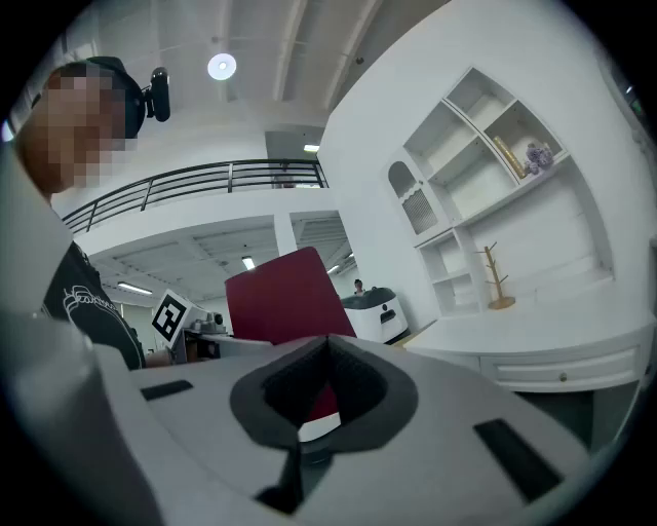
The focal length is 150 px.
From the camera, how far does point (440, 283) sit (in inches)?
36.27

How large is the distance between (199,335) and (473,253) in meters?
1.18

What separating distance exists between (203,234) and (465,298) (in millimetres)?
3366

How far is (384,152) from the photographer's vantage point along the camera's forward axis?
129.9cm

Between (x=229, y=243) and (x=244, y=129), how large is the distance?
9.499ft

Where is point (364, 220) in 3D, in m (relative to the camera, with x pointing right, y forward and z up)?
(0.431, 1.806, 0.490)

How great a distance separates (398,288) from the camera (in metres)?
1.49

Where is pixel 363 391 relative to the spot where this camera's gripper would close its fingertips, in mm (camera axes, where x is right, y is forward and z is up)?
(25, -40, -16)

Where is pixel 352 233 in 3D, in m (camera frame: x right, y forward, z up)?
(0.324, 2.097, 0.376)

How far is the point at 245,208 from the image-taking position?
6.206 feet

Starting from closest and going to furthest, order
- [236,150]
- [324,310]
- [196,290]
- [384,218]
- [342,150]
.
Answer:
[324,310]
[384,218]
[342,150]
[236,150]
[196,290]

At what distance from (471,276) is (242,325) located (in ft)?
3.25

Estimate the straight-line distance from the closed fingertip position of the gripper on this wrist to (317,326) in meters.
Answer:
0.09

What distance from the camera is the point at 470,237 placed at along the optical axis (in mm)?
769

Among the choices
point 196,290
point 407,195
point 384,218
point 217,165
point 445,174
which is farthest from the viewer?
point 196,290

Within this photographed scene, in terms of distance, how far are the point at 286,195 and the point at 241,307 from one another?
2.23m

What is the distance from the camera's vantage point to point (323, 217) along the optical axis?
2412 millimetres

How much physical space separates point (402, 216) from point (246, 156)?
3294 millimetres

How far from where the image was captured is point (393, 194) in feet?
3.37

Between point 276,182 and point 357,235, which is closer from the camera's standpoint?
point 357,235

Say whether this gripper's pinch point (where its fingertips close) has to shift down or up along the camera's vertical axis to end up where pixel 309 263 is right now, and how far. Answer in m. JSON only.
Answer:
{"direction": "up", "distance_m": 0.049}

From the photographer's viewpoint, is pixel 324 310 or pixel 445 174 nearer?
pixel 324 310

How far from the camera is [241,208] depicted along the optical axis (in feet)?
6.15

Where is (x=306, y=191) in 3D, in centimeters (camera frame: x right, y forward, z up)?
(-34.7, 225.2, 106.7)

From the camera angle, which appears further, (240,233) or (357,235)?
(240,233)

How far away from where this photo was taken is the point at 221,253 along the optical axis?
9.401ft

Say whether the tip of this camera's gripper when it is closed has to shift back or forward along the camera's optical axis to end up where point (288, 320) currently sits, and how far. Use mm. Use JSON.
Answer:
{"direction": "forward", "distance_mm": 86}
